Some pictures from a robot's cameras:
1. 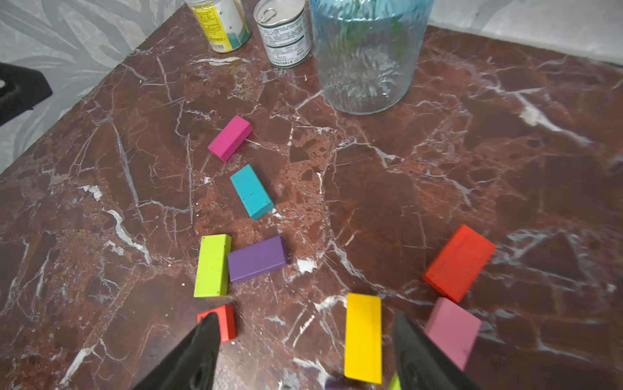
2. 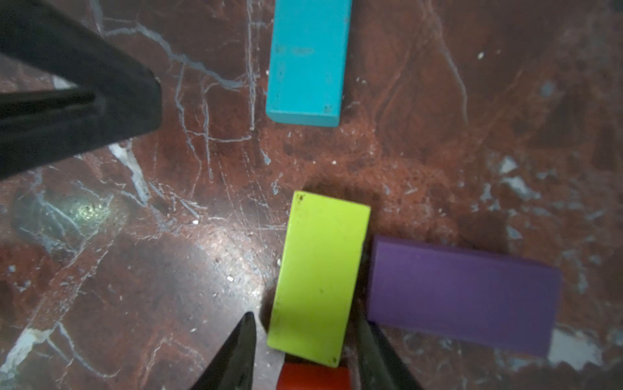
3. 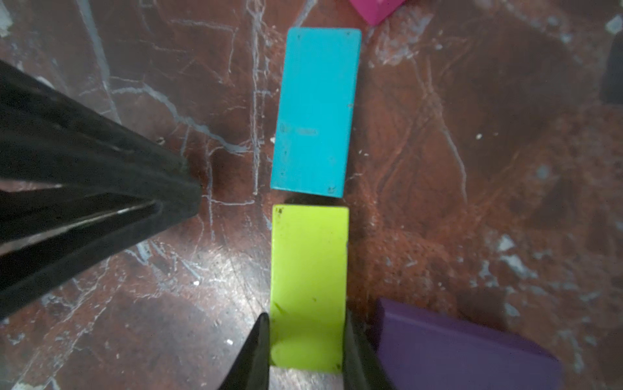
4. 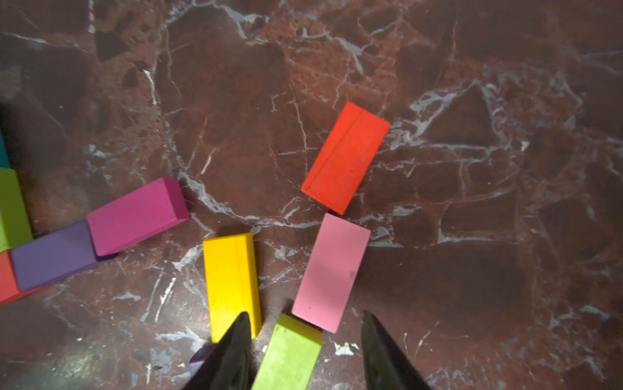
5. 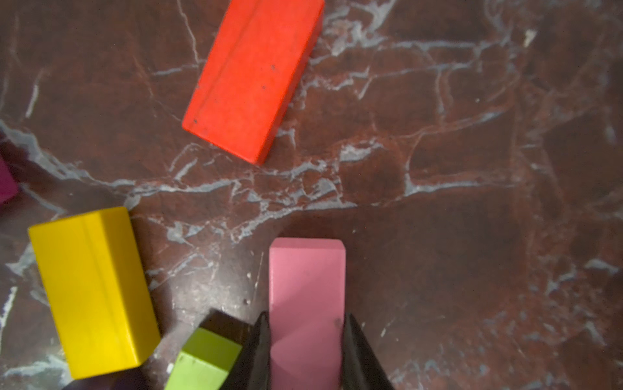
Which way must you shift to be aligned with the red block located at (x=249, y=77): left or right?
left
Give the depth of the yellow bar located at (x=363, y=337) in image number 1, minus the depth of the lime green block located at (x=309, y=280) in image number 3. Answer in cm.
10.1
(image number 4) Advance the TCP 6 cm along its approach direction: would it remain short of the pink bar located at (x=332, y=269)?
No
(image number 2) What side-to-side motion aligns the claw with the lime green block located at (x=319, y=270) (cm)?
0.6 right
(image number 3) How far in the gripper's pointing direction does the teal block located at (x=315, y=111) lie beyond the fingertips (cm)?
2.7
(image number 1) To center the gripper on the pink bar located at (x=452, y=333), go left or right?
right
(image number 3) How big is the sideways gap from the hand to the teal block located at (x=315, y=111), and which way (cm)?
0.4 right
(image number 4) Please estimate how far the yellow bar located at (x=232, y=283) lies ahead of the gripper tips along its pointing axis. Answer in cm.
3.7
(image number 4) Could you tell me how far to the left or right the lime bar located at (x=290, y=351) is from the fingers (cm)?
0.9 left
